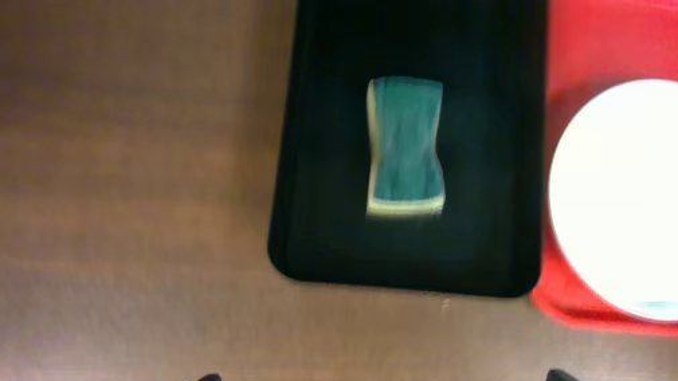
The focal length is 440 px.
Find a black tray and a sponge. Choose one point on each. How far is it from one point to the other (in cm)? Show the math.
Black tray: pixel (459, 42), depth ~ 35.4 cm
Sponge: pixel (403, 101), depth ~ 31.1 cm
Gap across the image ~ 7.9 cm
Depth gap = 35.4 - 31.1 = 4.3 cm
Distance = sqrt(gap across the image**2 + depth gap**2) = sqrt(7.9**2 + 4.3**2) = 9.0 cm
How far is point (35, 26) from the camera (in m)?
0.322
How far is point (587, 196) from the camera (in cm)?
34.8
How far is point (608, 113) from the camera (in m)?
0.349
